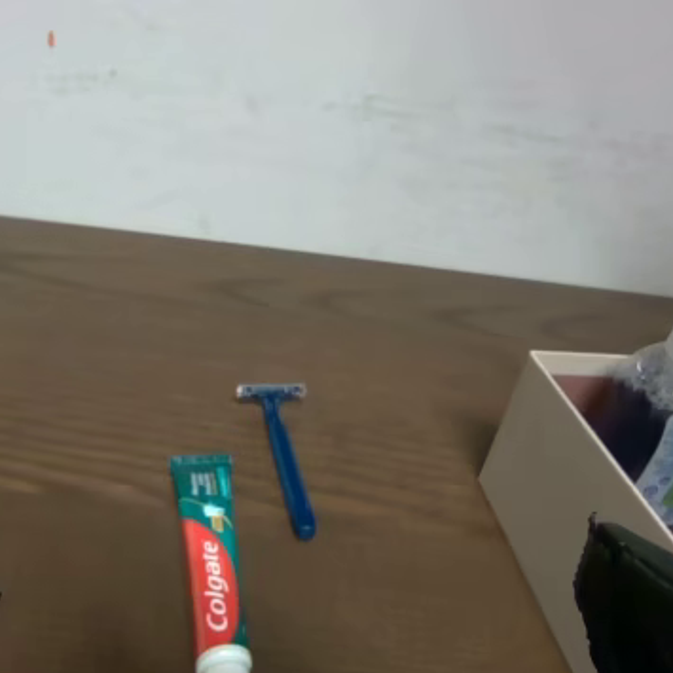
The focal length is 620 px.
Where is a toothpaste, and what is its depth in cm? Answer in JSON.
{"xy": [200, 471], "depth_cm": 33.2}
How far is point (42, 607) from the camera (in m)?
0.26
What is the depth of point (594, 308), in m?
0.59
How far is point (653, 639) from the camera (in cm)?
6.8
